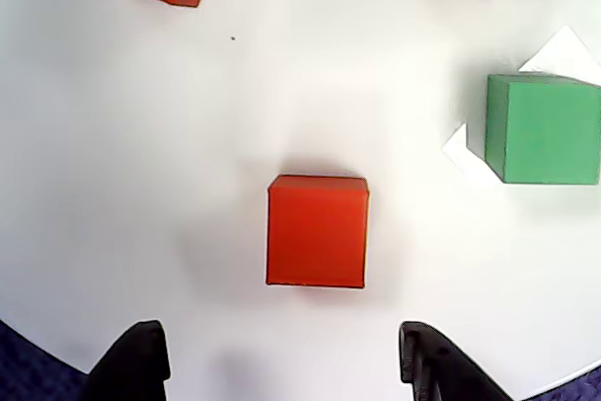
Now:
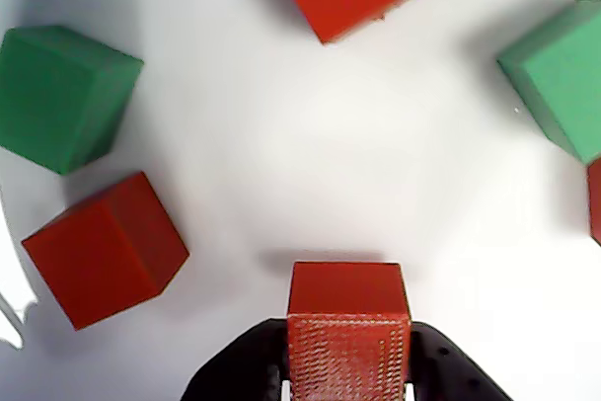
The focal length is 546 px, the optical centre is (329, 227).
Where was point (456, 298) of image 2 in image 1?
[274, 47]
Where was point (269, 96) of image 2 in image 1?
out of view
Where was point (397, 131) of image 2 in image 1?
out of view
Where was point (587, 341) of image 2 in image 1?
[390, 144]
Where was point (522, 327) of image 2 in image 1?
[327, 98]
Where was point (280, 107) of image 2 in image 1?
out of view
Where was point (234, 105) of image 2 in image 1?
out of view
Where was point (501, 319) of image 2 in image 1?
[309, 83]
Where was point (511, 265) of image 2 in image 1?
[330, 34]
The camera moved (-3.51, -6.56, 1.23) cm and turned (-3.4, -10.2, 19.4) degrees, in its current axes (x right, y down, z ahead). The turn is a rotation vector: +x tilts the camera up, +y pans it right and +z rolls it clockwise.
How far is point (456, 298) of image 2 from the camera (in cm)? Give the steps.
In image 1: (274, 47)
Lens distortion: too large to triangulate
Depth ≈ 11.7 cm
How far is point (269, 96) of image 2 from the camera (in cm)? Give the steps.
In image 1: out of view, so can't triangulate
Depth ≈ 10.4 cm
